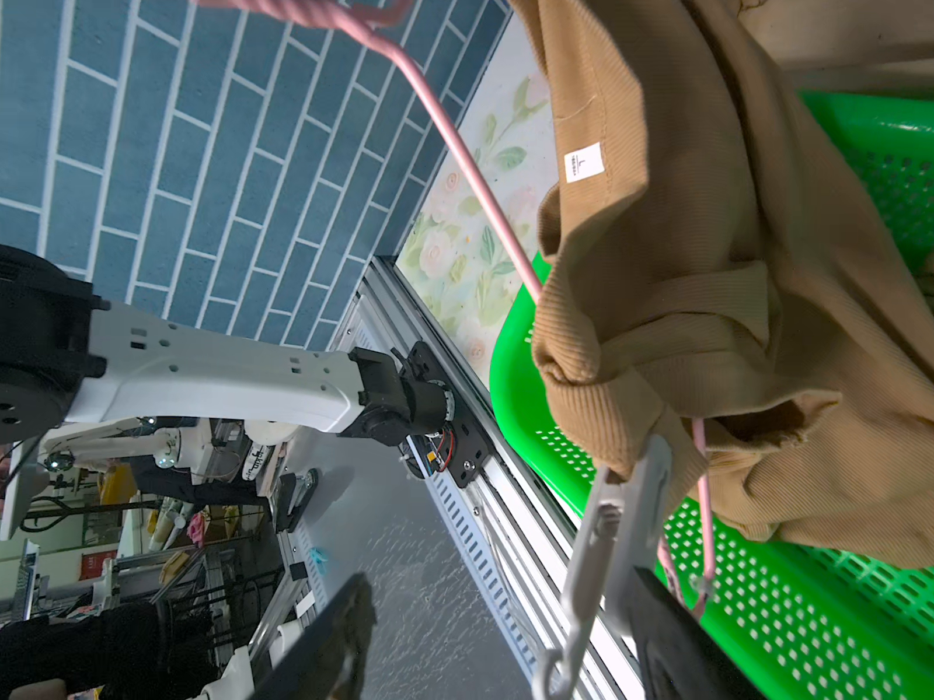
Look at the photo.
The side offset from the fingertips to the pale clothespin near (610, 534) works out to 32 millimeters to the right.
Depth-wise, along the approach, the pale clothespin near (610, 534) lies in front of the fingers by 13 millimeters.
